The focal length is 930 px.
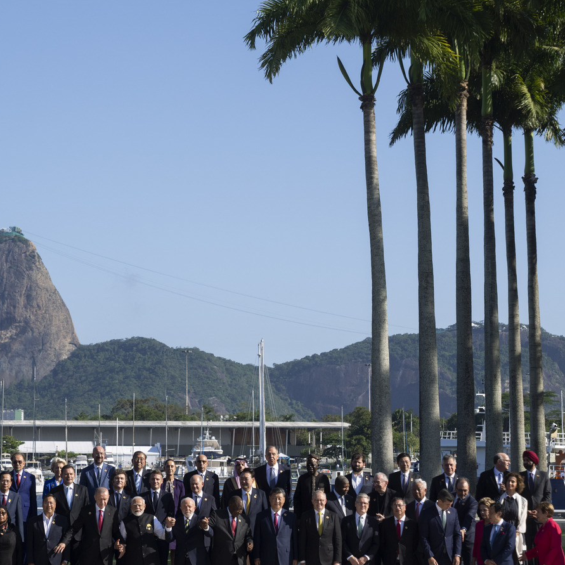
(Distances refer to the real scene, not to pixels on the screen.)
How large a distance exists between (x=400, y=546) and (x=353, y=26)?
1362 centimetres

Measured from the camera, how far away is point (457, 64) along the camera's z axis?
2490 cm

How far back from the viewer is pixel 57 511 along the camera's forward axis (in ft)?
43.6

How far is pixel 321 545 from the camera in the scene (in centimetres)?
1310

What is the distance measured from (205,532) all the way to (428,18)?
15233mm

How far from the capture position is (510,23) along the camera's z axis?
2650 centimetres

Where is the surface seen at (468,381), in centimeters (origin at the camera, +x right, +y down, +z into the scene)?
(541, 287, 2738)

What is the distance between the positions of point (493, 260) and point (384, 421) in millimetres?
8933

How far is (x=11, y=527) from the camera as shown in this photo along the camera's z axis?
13049mm

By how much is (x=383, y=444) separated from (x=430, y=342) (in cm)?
341

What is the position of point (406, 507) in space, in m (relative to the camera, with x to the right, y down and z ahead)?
(1.77, 3.24, 13.54)

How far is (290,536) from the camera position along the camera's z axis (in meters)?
13.2

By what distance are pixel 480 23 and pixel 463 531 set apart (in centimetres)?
1534

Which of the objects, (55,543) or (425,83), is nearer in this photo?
(55,543)

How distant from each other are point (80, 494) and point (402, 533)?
4.64 m

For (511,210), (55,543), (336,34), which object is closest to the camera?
(55,543)

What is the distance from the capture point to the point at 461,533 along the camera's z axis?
1324cm

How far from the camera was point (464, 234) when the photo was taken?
27427 mm

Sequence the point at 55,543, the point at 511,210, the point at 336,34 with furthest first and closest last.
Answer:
1. the point at 511,210
2. the point at 336,34
3. the point at 55,543

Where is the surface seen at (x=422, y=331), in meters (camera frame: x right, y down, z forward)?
(3.80, 1.35, 25.64)

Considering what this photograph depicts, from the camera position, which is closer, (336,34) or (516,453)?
(336,34)

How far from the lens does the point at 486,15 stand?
24853 mm

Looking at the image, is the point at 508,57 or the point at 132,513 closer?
the point at 132,513
